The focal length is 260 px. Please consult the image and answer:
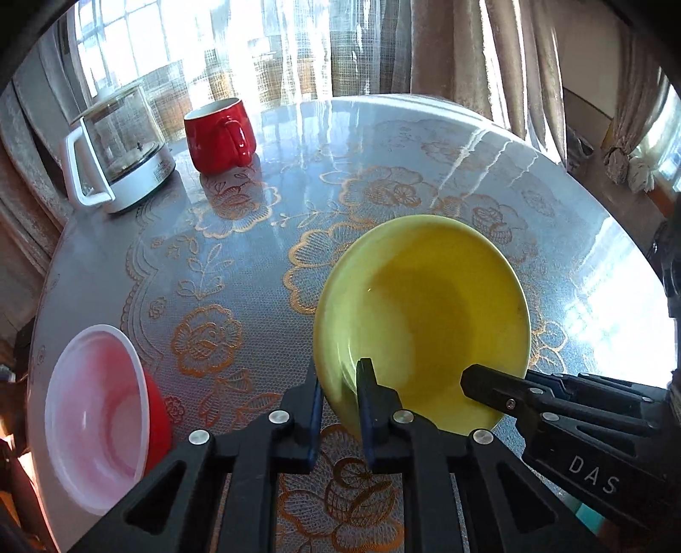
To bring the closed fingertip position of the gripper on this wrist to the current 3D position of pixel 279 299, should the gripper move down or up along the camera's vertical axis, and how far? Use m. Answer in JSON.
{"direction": "up", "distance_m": 0.033}

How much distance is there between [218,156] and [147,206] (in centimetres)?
12.0

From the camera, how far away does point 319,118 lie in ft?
1.287

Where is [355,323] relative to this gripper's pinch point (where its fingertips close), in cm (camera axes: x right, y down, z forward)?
(1.0, -2.0, 1.2)

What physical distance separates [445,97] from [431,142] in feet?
1.961

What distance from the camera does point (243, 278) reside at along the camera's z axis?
196 millimetres

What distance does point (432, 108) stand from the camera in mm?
461

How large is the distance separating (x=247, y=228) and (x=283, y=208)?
4.1cm

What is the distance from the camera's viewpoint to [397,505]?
0.110 m

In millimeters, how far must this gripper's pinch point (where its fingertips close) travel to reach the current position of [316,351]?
31

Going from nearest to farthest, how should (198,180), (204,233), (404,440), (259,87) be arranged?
1. (404,440)
2. (204,233)
3. (198,180)
4. (259,87)

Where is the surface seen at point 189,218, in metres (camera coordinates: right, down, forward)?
(-0.162, -0.085, 0.242)

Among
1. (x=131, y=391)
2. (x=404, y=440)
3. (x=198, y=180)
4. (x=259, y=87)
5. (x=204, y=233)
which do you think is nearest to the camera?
(x=404, y=440)

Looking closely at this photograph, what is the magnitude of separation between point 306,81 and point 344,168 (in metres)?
0.636

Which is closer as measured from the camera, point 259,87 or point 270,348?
point 270,348

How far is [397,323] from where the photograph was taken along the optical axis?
0.152 m

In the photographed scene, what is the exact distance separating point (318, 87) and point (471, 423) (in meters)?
0.933

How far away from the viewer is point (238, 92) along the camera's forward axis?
0.559 meters

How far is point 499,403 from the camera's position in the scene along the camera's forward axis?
0.334 ft

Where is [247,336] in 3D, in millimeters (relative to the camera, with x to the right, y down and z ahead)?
(-62, 27, 170)

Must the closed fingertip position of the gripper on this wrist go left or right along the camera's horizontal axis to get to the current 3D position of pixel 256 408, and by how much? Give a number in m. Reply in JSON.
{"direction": "left", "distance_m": 0.049}

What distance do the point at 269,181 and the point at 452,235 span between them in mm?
220

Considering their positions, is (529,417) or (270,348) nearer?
(529,417)

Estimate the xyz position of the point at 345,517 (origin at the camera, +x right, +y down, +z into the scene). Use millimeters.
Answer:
(4, 123, 108)

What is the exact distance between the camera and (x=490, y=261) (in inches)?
5.14

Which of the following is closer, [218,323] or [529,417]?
[529,417]

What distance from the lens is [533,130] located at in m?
0.731
